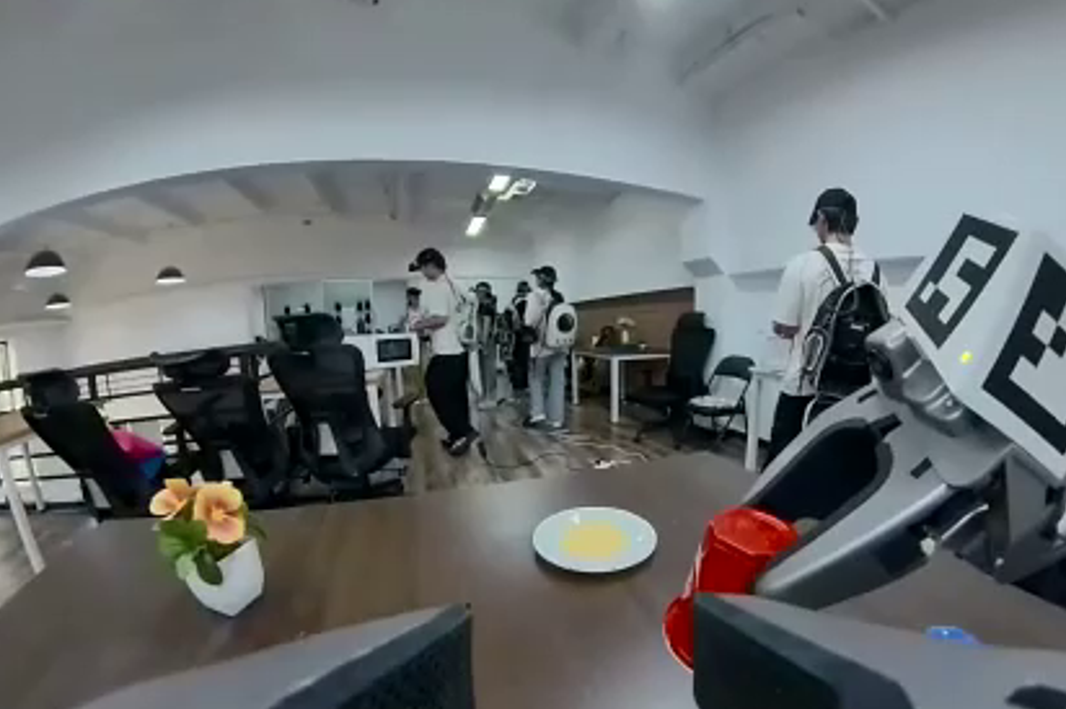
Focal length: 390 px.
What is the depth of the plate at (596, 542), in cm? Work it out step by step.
Real span ≈ 15.2 cm
Opposite edges: (534, 540), (655, 540)
Span in pixels = 655 - 534 = 121 px
Distance = focal length · real span / span in pixels = 390 · 15.2 / 121 = 49.0 cm
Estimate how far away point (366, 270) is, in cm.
445.3
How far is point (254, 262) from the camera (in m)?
3.872
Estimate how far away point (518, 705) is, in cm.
25.1
